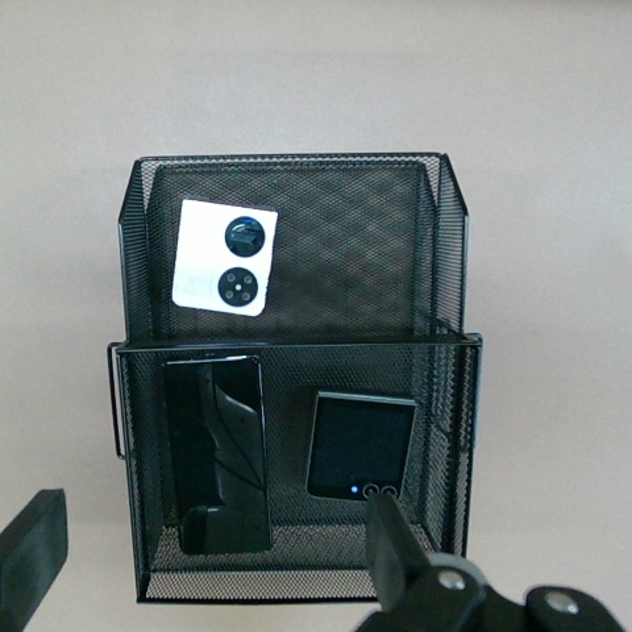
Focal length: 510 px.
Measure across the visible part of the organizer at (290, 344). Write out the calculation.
Actual span ≈ 37.4 cm
Edges: (295, 154), (295, 602)
Apparent span = 602 - 154 = 448 px
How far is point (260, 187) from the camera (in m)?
0.469
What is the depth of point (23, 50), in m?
0.452
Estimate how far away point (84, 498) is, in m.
0.531
